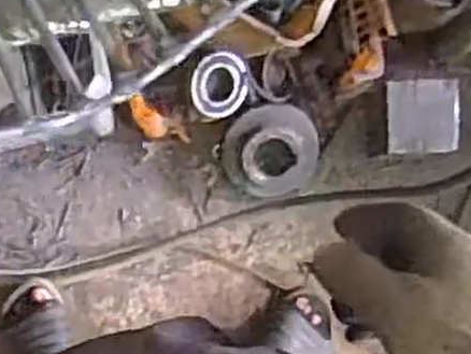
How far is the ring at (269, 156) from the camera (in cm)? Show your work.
Opposite edges: (219, 151), (320, 151)
True size ~ 14.5 cm
Size in the image = 320 - 219 = 101 px
Focal length ~ 850 px
Depth = focal length * true size / size in the image = 850 * 14.5 / 101 = 122.0 cm
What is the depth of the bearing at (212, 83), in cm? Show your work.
Opposite edges: (219, 50), (219, 120)
True size ~ 10.0 cm
Size in the image = 120 - 50 = 70 px
Depth = focal length * true size / size in the image = 850 * 10.0 / 70 = 121.4 cm
